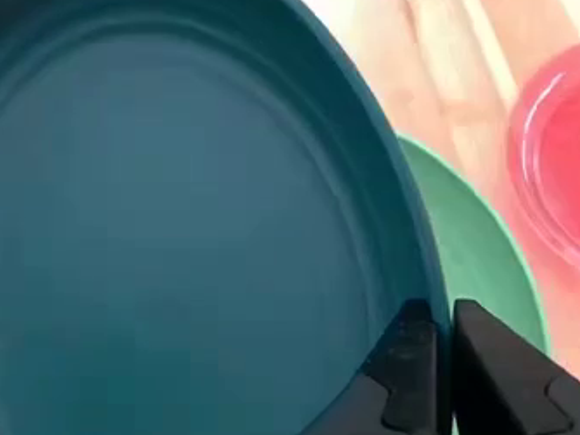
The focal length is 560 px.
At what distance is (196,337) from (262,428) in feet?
0.09

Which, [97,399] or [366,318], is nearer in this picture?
[366,318]

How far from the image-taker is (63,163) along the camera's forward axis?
16.4 cm

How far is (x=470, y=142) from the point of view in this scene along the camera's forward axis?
301 millimetres

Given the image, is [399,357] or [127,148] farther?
[127,148]

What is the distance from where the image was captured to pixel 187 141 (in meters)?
0.15

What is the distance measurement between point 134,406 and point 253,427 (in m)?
0.04

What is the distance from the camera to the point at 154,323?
150 millimetres

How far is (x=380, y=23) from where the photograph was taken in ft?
1.16

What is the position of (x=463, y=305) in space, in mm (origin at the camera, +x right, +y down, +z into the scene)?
(31, 16, 98)

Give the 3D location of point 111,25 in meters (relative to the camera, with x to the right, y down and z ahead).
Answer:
(-0.044, -0.049, 0.155)

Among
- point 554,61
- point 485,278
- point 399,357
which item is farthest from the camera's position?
point 554,61

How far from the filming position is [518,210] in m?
0.28

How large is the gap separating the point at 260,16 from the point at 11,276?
103mm

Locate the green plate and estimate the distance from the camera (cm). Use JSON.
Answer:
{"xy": [489, 262], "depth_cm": 23.0}

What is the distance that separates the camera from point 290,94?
0.13 m

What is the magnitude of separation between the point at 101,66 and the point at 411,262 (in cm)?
9.9

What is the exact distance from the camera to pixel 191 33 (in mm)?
145
